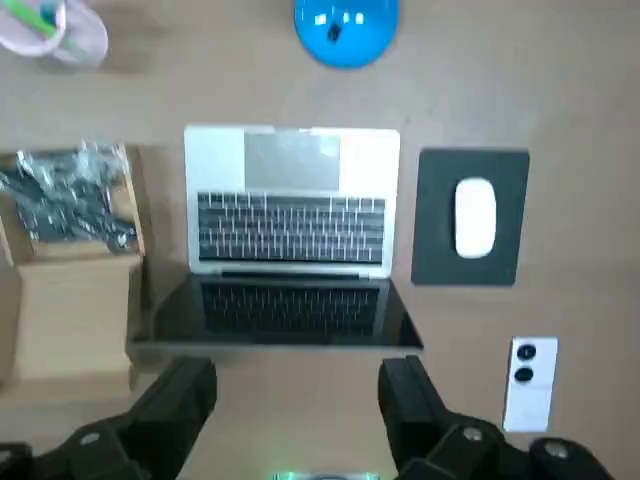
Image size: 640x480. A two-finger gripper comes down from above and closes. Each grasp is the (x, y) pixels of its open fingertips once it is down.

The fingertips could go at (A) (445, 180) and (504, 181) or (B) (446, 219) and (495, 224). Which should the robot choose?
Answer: B

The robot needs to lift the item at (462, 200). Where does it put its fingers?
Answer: [[445, 220], [497, 217]]

